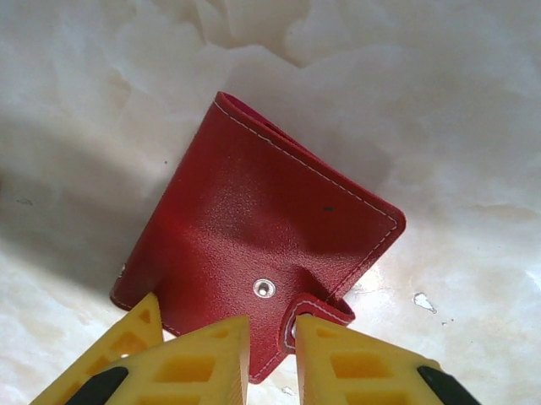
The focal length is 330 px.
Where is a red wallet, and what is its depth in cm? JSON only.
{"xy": [258, 232], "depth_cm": 11.7}
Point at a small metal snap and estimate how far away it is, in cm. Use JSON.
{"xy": [264, 287], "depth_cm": 12.5}
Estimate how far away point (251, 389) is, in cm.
16.9
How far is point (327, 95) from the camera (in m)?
0.115
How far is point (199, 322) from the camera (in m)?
0.138
